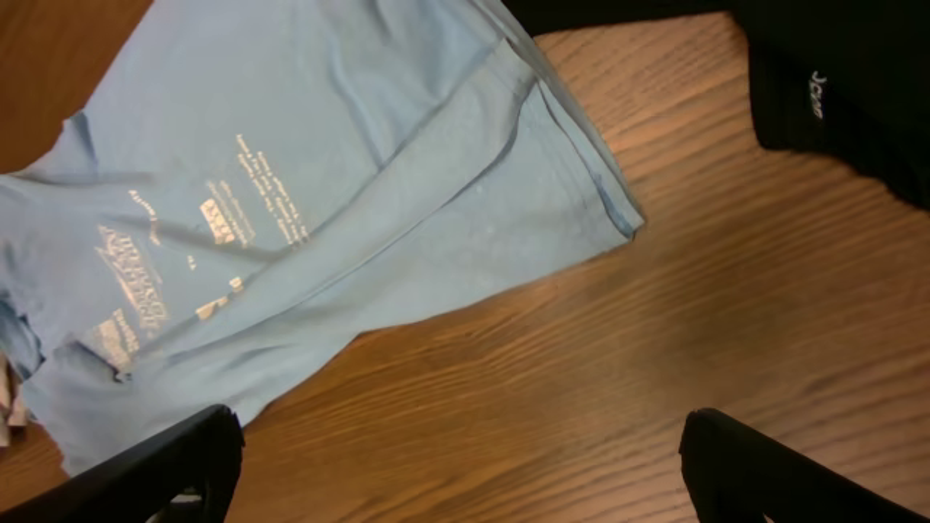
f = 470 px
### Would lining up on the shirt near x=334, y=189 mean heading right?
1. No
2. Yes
1.

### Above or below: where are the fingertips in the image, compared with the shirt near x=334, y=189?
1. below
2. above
1.

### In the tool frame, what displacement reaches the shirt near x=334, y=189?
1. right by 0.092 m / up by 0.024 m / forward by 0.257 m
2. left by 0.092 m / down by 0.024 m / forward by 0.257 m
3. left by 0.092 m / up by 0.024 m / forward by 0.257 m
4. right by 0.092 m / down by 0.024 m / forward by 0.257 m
2.

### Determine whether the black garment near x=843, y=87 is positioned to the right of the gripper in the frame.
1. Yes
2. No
1.

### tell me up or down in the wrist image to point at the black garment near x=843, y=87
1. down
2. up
2.

